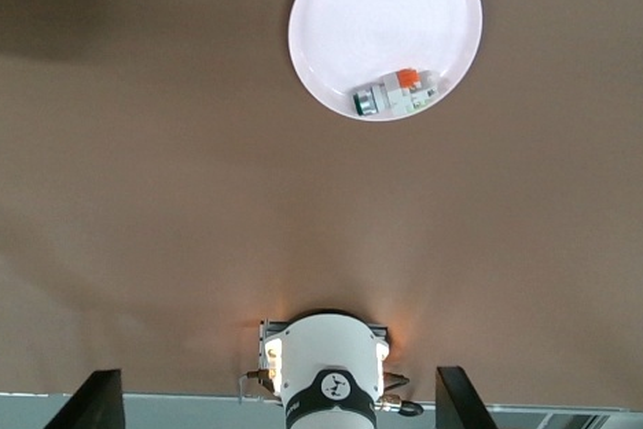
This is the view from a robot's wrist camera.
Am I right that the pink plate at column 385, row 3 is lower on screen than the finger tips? No.
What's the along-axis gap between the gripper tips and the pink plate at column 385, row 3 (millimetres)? 362 millimetres in the pointing direction.
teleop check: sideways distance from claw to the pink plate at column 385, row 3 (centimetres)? Should be 8.1 centimetres to the right.
